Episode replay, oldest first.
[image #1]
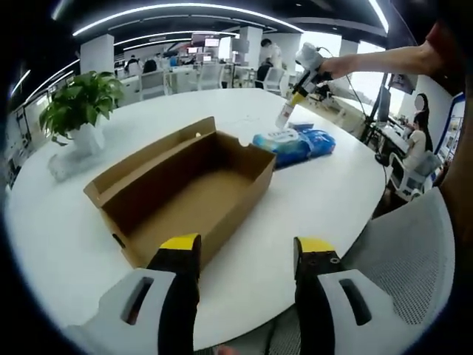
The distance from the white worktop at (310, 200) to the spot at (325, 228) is 0.08 m.
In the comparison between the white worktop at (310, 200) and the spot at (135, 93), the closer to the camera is the white worktop at (310, 200).
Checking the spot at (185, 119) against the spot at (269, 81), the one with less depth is the spot at (185, 119).
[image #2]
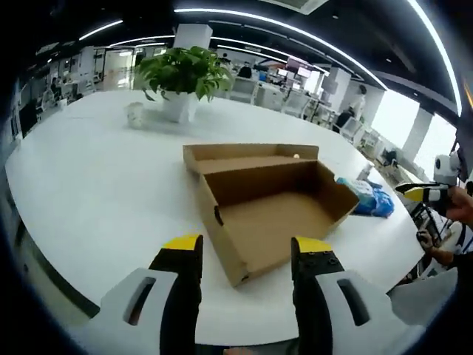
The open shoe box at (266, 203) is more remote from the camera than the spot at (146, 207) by 0.08 m.
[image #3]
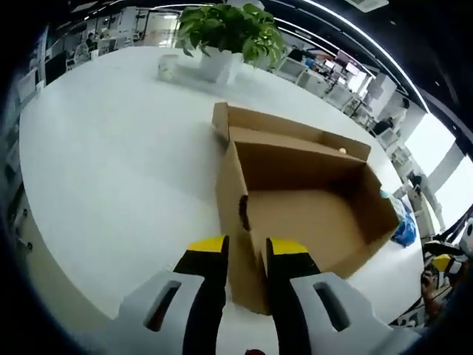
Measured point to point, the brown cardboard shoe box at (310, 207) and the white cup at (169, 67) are 0.53 m apart.
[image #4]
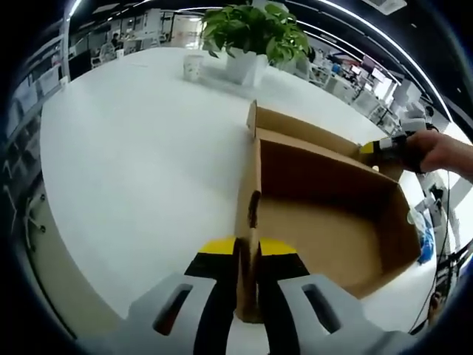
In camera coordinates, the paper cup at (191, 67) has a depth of 0.40 m.
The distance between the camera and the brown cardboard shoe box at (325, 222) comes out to 0.19 m.
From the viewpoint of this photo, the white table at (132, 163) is 0.20 m away.
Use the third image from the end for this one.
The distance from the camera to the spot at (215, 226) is 0.19 m.
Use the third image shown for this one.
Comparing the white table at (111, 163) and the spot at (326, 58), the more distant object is the spot at (326, 58).
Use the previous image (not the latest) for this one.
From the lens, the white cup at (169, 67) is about 0.37 m away.
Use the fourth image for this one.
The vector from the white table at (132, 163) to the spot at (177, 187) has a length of 0.09 m.
